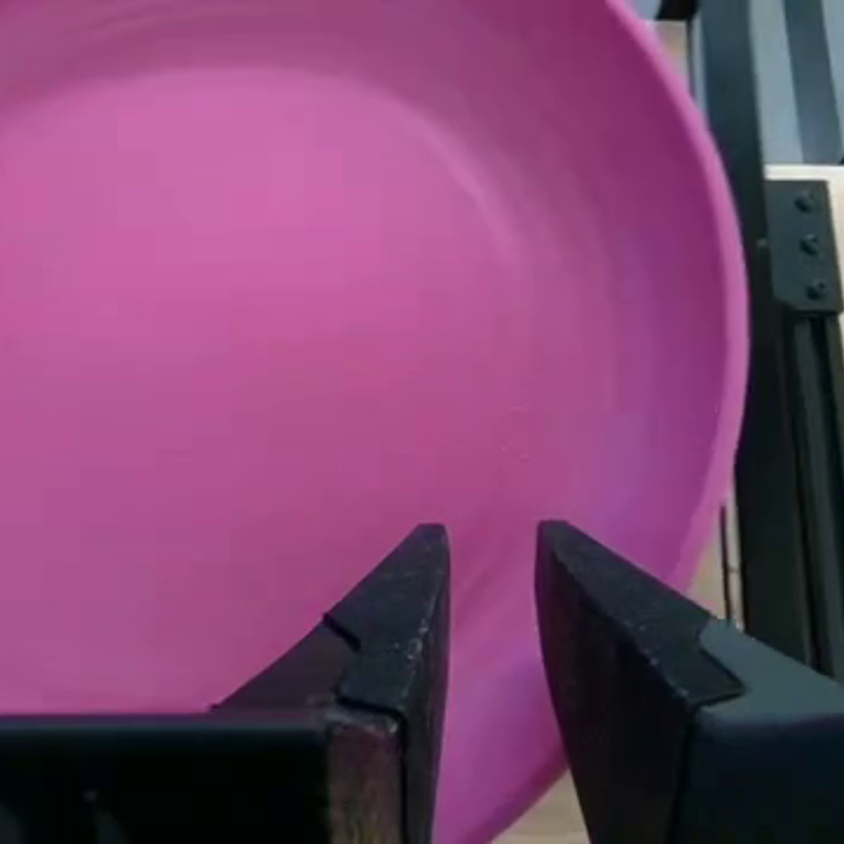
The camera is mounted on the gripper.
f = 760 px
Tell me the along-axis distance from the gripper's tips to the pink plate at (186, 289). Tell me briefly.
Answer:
7.0 centimeters from the fingertips.
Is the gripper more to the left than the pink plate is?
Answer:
no
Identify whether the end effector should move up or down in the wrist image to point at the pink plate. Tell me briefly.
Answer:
Nudge it up.
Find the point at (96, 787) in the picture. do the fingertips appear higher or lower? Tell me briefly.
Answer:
The fingertips are higher in the picture.
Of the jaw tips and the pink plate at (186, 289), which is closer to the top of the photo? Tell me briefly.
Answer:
The pink plate at (186, 289) is nearer the top of the photo than the jaw tips.
